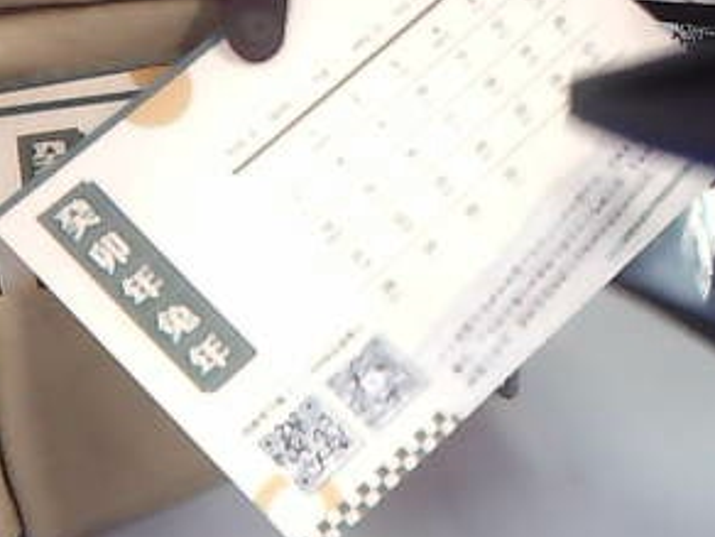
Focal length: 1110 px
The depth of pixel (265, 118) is 25 centimeters.
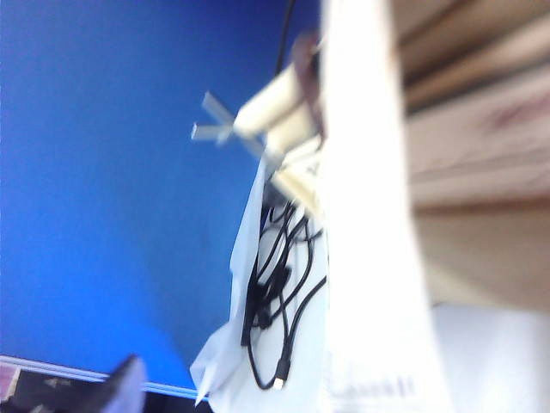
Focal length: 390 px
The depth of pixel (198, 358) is 46 centimeters.
